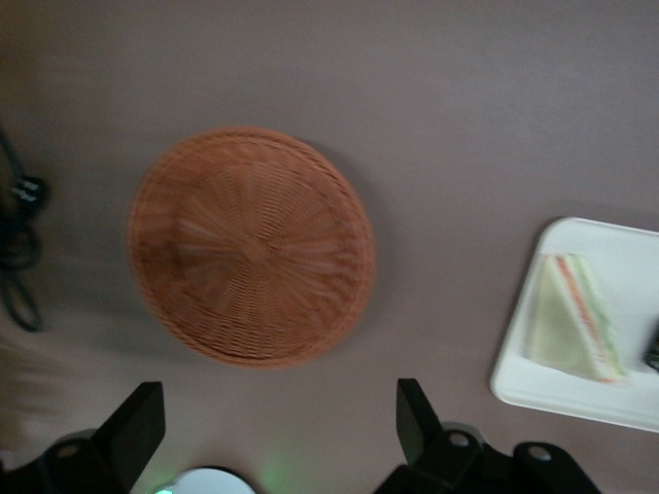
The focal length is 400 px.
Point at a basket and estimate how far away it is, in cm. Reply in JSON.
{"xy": [250, 237], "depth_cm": 50.0}
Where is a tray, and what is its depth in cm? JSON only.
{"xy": [621, 252], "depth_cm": 47.7}
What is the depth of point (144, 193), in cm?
45.3
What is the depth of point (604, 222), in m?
0.465
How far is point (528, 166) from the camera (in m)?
0.458
